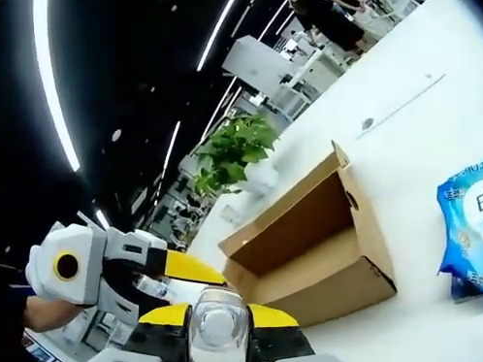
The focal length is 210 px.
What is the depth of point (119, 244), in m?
0.18
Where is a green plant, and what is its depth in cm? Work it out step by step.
Position in the image: (241, 142)
Opposite edges: (209, 138), (245, 166)
Apparent span = √((245 - 209)² + (166 - 138)²) = 46 px
Real span ≈ 15.7 cm
Distance from the camera = focal length · real span / apparent span = 210 · 15.7 / 46 = 71.7 cm
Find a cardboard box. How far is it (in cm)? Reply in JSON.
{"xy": [310, 260], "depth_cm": 31.8}
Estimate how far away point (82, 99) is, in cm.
174.4
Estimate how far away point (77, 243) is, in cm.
15.0
